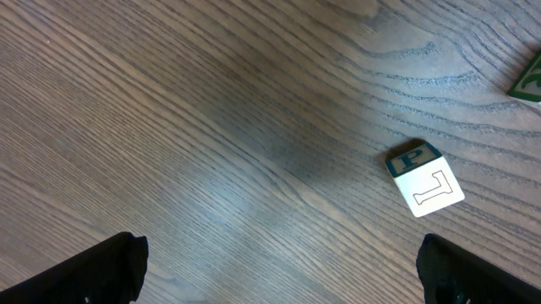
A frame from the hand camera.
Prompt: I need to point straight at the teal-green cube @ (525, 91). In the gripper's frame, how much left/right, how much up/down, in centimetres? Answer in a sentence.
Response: Move the gripper 13.7cm to the right and 3.7cm up.

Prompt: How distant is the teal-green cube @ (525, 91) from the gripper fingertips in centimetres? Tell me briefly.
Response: 16.1cm, roughly.

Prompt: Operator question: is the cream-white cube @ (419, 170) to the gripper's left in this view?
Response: No

